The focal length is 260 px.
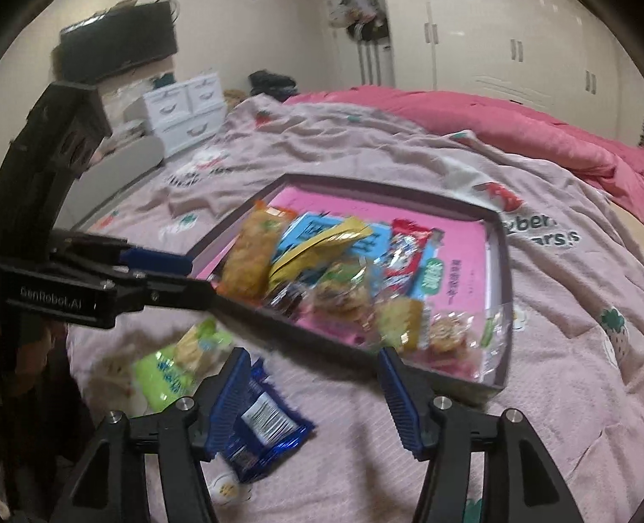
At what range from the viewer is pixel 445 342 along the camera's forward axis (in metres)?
0.148

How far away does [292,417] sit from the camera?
13.6 cm

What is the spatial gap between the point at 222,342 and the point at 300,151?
0.403m

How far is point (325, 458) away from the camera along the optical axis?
0.126m

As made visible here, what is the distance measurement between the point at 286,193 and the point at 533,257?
33.6 centimetres

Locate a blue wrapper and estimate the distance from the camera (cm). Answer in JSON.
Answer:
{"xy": [260, 432], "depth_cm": 12.7}

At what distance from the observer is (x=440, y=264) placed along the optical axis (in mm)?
241

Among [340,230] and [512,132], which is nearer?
[340,230]

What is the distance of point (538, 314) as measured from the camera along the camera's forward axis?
0.180 metres

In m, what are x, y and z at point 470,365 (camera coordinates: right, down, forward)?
(0.102, 0.068, 0.145)

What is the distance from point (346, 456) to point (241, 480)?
67 millimetres

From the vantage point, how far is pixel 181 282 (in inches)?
5.06

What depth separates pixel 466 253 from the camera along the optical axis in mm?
247

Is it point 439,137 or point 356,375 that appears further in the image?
point 439,137

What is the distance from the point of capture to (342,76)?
2.729 meters

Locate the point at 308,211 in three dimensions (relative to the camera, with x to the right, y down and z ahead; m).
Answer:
(-0.017, -0.065, 0.334)

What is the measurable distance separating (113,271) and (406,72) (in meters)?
2.741
